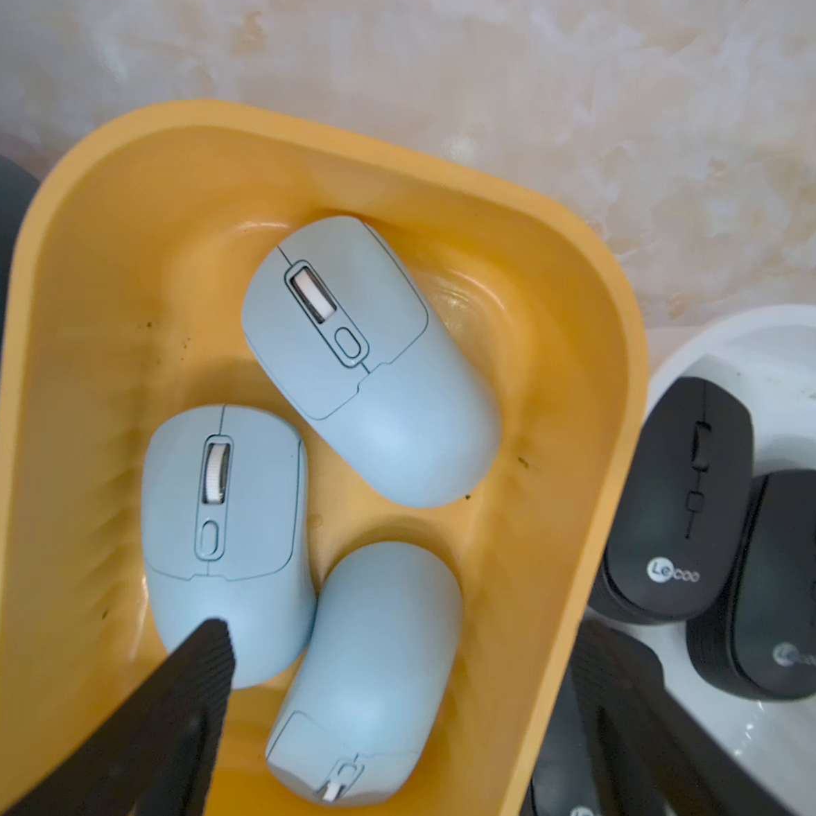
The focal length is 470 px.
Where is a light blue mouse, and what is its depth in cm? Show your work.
Position in the image: (226, 458)
Endpoints: (217, 405), (236, 688)
Size in pixels = √((236 − 217)² + (688 − 405)²) = 284 px
Physical size ≈ 9.7 cm
Distance from the camera = focal length × physical size ÷ size in pixels = 470 × 9.7 ÷ 284 = 16.1 cm
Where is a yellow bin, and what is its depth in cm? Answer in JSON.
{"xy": [161, 212], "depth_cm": 14.6}
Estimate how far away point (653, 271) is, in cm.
18.8
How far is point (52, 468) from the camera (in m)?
0.135
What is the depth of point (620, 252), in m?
0.186
